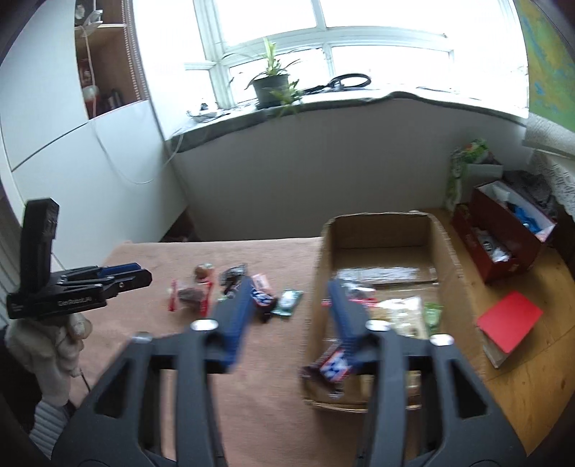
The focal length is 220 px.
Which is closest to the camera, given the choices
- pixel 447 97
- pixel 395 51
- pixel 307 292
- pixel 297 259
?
pixel 307 292

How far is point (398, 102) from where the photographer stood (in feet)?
1.86

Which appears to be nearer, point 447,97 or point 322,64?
point 447,97

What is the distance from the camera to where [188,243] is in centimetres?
46.5

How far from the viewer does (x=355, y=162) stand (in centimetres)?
72.3

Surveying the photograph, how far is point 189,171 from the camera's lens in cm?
83.6

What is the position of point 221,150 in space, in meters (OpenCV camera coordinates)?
(-0.250, -0.285, 0.763)

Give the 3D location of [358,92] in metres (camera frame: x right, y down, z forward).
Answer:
(0.299, -0.581, 0.797)

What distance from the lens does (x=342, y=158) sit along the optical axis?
724mm

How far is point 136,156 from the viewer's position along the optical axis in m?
0.63

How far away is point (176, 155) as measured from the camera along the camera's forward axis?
79.5 cm

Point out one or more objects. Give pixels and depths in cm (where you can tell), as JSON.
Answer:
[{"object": "blue chocolate bar", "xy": [334, 366], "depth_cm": 15.2}, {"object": "potted plant", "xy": [271, 86]}, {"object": "green bag", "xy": [467, 158], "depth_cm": 53.9}, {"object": "wooden bench", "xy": [539, 377]}, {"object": "red notebook", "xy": [510, 320]}]

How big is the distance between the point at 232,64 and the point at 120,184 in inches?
44.08

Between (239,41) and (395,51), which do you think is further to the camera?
(239,41)

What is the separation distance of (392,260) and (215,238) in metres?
0.90

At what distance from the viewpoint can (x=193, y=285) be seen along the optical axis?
0.36 meters

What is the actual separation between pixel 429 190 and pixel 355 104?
1.442ft

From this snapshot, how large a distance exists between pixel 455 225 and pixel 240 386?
81.5cm
